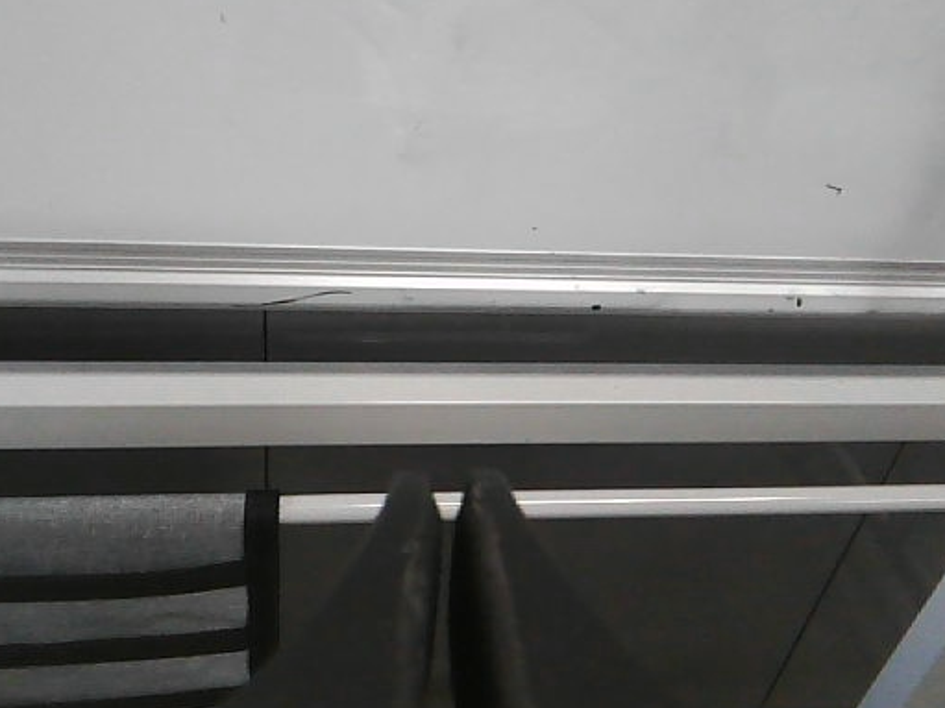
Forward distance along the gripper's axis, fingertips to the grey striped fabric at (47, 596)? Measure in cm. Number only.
16.6

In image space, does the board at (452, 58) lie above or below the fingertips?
Above

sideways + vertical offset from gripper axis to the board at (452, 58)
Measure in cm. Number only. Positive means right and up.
0.2, 4.4

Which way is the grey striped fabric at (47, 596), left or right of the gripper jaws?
left

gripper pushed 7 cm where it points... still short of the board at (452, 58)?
Yes

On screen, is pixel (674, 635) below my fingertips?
Yes

